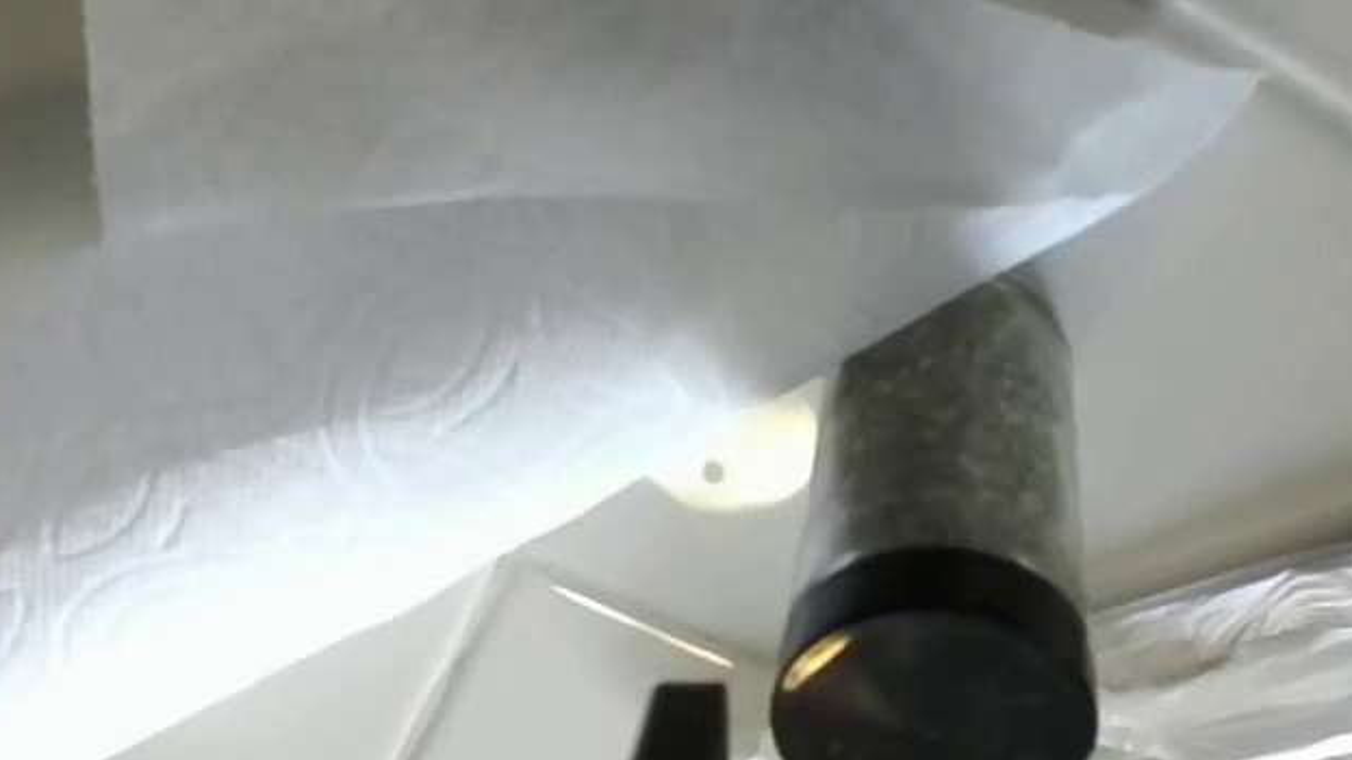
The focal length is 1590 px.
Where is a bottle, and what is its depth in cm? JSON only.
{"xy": [955, 483], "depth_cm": 22.3}
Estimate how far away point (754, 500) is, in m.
0.31
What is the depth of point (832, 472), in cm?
23.9
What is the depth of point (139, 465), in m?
0.24
